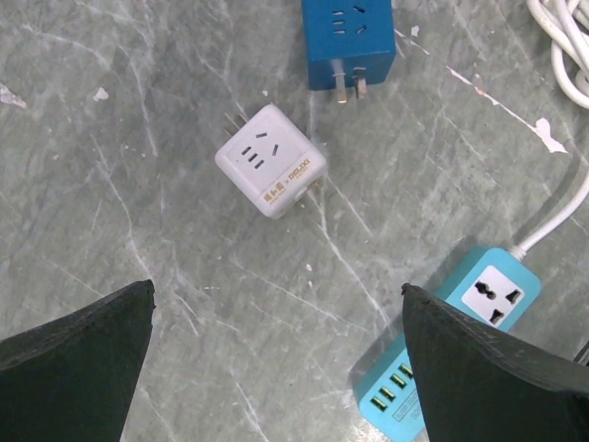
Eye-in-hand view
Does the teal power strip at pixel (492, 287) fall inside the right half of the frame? Yes.
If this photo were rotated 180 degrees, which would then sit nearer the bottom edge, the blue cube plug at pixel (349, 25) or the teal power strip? The blue cube plug.
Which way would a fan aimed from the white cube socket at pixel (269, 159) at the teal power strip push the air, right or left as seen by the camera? Right.
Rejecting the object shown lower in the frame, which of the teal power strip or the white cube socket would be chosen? The white cube socket.
